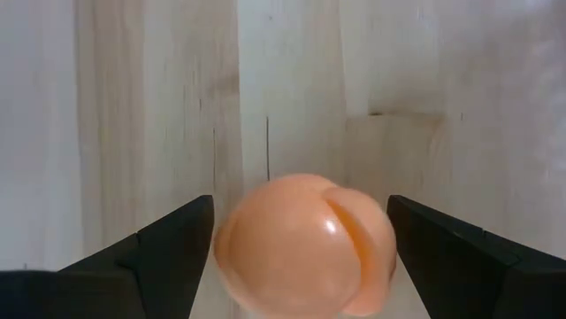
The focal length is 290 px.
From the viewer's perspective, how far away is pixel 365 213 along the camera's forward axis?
0.09 metres

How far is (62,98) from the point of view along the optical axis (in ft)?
0.43

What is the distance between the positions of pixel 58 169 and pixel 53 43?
0.06 metres

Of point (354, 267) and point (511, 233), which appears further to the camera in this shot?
point (511, 233)

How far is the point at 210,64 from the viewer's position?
130 millimetres

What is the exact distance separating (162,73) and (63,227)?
81 mm

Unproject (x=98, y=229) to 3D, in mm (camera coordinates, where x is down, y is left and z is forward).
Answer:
(31, 81, 126)

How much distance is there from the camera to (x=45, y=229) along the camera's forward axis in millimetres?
127

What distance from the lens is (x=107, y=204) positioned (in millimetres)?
127

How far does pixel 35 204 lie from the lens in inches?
5.04

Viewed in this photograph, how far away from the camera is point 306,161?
0.12 m

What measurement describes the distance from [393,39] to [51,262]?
0.18 m

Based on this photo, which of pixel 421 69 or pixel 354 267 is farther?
pixel 421 69

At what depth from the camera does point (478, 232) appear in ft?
0.25

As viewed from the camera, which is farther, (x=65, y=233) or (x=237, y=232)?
(x=65, y=233)

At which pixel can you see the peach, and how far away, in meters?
(304, 245), 0.081 meters

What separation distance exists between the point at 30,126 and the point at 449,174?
0.617ft

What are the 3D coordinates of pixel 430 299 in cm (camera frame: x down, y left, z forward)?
(4.2, -4.3, 8.4)
